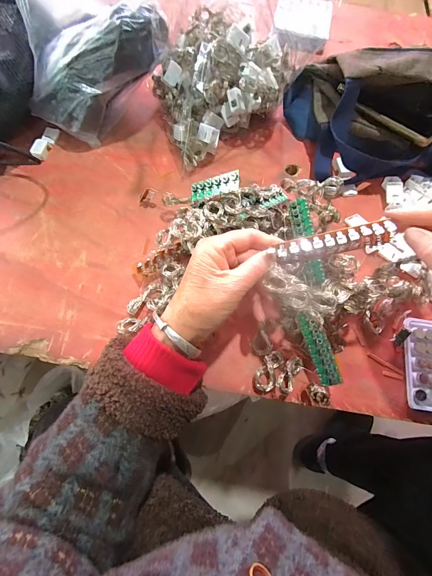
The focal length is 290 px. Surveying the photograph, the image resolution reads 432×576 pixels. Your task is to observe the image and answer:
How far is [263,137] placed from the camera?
16.39 inches

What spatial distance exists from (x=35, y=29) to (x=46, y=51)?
0.066ft

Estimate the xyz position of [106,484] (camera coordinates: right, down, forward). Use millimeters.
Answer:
(-91, 162, 237)

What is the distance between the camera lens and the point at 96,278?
34.1cm

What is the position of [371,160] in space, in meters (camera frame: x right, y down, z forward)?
(0.192, -0.158, 0.357)

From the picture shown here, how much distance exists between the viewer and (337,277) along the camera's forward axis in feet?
1.066

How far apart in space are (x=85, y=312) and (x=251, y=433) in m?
0.628

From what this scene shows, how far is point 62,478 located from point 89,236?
25.6 centimetres

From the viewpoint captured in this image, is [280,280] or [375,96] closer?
[280,280]

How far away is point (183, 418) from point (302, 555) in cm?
13.4

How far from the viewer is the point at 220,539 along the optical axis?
0.729ft

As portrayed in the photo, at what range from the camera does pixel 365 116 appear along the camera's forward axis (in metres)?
0.382

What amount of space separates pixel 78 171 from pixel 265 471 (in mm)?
796

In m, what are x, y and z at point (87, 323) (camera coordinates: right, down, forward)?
(-0.144, 0.040, 0.319)

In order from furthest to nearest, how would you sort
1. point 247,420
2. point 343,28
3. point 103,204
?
1. point 247,420
2. point 343,28
3. point 103,204

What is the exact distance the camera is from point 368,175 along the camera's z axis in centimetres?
36.9

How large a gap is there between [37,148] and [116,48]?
6.63 inches

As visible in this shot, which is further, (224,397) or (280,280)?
(224,397)

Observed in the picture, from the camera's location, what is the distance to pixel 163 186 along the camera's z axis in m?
0.390

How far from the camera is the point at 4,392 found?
819 mm

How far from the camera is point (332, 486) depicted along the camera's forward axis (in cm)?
73.3

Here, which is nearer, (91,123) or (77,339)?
(77,339)

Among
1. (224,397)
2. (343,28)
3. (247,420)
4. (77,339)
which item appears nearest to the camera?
(77,339)
